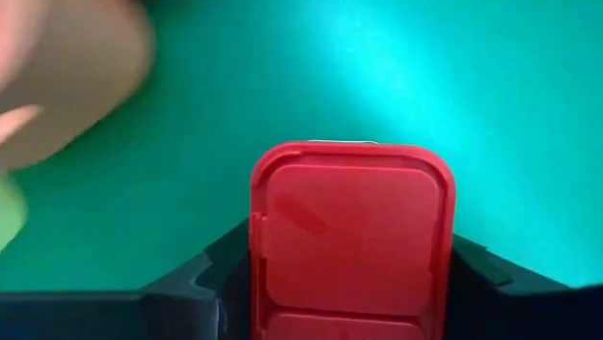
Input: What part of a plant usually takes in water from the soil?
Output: The roots
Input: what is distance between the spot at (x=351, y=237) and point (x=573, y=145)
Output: around 0.140 m
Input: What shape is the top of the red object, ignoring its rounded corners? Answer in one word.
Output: Square
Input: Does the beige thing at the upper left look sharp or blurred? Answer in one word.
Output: Blurred
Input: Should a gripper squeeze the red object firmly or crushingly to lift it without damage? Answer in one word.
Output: Firmly
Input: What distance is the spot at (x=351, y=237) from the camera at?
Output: around 0.073 m
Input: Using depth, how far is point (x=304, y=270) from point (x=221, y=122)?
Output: around 0.121 m
